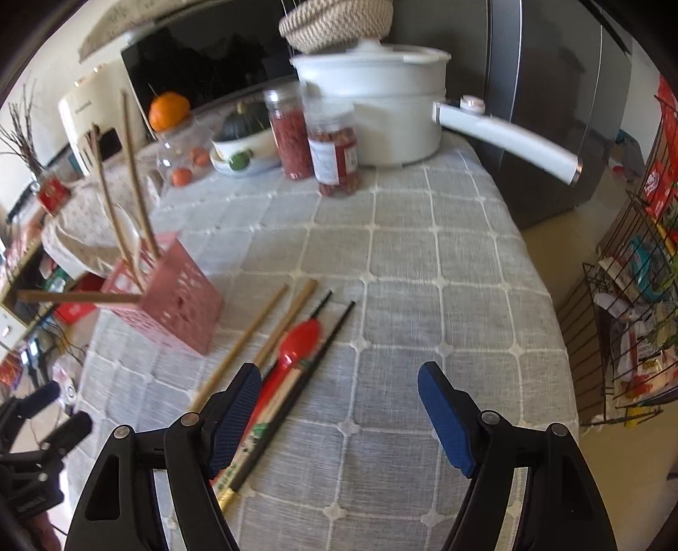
Distance (the white pot @ [382, 110], the spot at pixel [375, 373]) (centimeters) = 30.0
more distant: the red spoon @ [297, 343] or the white pot @ [382, 110] = white pot
the spot at pixel [242, 410] distance from viewpoint (centimeters) = 8.8
the spot at pixel [523, 368] depth value (centimeters) = 18.1
the spot at pixel [298, 365] camera distance (centimeters) = 20.8
camera-to-spot at pixel [183, 143] distance (centimeters) = 36.2
straight-line distance the red spoon @ [297, 343] to the spot at pixel [135, 254] (centimeters) = 17.2
